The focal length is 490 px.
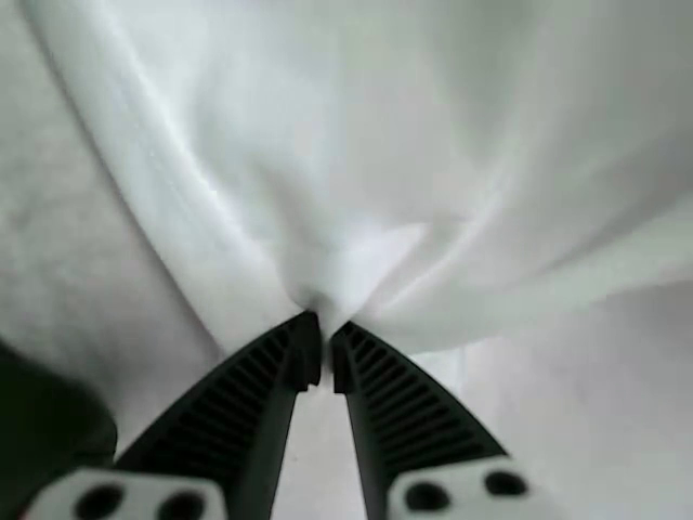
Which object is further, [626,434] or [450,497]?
[626,434]

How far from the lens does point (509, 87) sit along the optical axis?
4.92 inches

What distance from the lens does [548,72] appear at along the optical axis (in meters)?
0.125

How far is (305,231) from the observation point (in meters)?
0.132

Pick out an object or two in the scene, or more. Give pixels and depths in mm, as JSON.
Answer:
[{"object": "white shirt", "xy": [368, 151], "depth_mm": 127}]

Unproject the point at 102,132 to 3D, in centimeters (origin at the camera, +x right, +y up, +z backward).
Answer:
(-5.5, 2.8, -11.6)

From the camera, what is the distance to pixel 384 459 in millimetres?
91

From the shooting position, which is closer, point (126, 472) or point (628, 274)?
point (126, 472)

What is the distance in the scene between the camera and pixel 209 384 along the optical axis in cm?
10.9

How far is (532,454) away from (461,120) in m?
0.090

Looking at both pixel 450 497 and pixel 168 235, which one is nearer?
pixel 450 497

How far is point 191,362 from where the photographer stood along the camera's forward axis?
0.125 m

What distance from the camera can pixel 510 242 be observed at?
137 mm

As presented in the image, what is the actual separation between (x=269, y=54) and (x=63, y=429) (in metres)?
0.101

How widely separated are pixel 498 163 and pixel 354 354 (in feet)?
0.209

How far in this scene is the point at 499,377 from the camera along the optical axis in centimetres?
14.4

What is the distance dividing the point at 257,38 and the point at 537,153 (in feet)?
0.254

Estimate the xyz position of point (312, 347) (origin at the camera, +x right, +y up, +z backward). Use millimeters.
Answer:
(-6, -25, -130)
